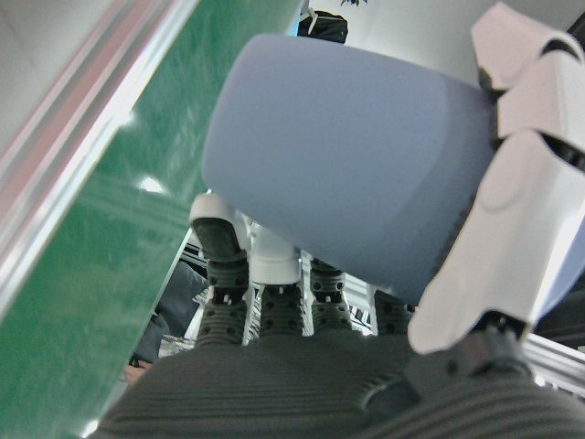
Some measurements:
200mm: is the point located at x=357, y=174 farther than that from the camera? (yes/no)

No

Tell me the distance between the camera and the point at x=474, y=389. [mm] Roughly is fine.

Estimated at 69mm.

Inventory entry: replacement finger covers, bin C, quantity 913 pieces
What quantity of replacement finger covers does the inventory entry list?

913 pieces

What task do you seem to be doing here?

I seem to be gripping a smooth, rounded object and holding it in my hand.

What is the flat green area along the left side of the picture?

It looks like a shiny green surface, possibly a tabletop or mat.

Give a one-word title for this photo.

Grasp

